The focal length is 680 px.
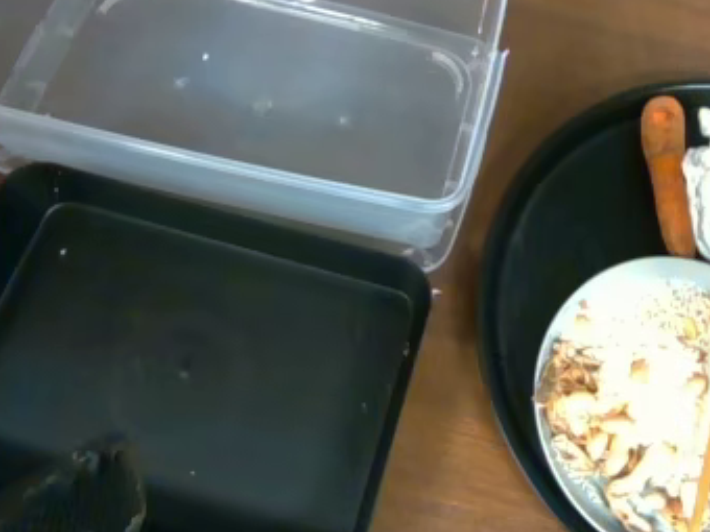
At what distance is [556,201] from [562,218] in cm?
1.3

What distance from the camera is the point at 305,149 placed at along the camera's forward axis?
0.487m

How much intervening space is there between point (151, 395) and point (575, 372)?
0.257m

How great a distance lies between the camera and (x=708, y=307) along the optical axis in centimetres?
41.9

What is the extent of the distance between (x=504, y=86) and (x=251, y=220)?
21.2 centimetres

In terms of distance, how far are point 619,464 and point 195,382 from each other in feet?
0.851

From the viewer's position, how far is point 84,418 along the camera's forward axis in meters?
0.438

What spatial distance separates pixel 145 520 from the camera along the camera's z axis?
0.416m

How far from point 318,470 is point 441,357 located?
0.326 feet

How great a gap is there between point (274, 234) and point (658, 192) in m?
0.260

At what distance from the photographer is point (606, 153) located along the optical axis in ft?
1.534

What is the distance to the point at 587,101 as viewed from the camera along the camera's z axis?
48.9 cm

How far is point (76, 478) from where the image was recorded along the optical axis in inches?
3.53

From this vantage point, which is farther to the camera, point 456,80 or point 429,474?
point 456,80

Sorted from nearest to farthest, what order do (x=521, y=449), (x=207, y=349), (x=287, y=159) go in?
(x=521, y=449) < (x=207, y=349) < (x=287, y=159)

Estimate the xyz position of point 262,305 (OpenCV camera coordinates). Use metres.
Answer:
(-0.057, 0.025, 0.451)

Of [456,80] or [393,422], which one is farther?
[456,80]

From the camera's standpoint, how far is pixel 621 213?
45.3cm

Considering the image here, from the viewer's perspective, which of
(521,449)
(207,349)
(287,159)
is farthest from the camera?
(287,159)

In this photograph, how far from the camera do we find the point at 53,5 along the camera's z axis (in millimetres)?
520

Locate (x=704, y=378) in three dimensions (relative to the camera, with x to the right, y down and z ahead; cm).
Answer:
(21.9, 7.2, 40.0)

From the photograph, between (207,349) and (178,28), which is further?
(178,28)

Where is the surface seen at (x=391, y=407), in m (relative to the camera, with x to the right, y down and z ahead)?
(0.024, 0.087, 0.424)
